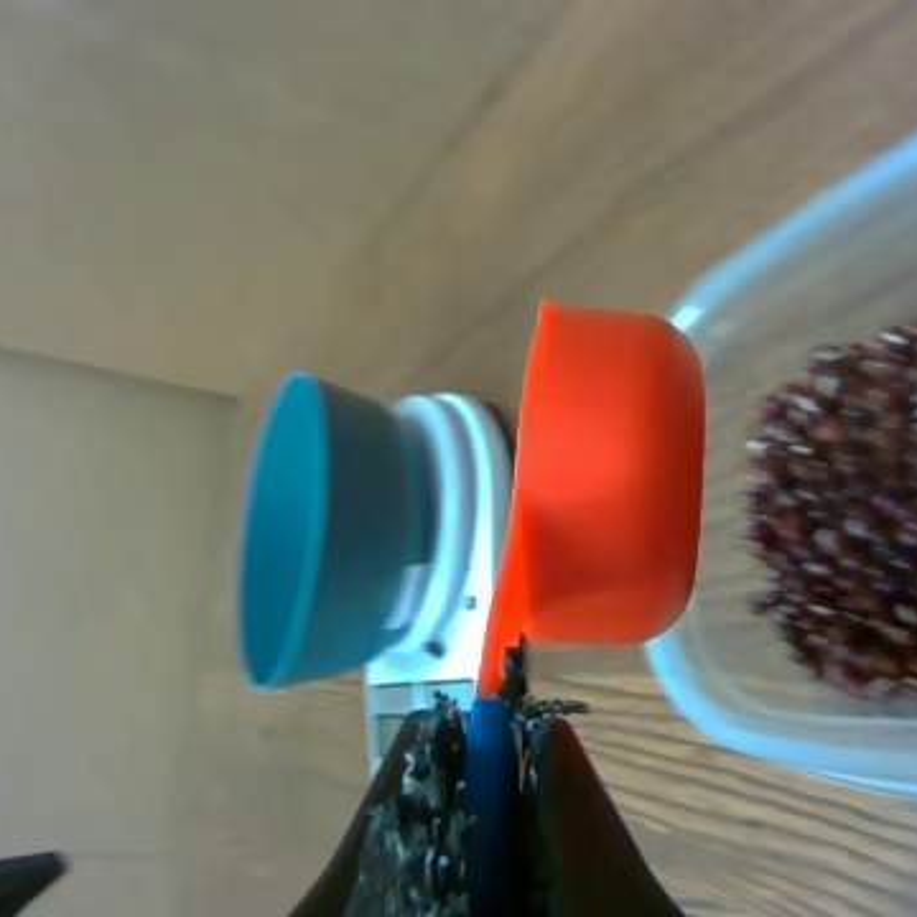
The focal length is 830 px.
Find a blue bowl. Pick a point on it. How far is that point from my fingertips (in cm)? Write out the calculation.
Where the fingertips would meet: pixel (514, 758), depth: about 9.5 cm
Blue bowl: pixel (337, 510), depth: about 37.1 cm
Forward = object depth - fingertip depth = 37.1 - 9.5 = 27.6 cm
Right of the fingertips: about -7.9 cm
Down from the fingertips: about -1.0 cm
Straight-line distance = sqrt(forward^2 + right^2 + down^2) = sqrt(27.6^2 + (-7.9)^2 + (-1.0)^2) = 28.7 cm
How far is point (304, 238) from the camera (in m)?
0.739
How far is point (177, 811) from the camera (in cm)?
109.1
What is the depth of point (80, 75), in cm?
53.7
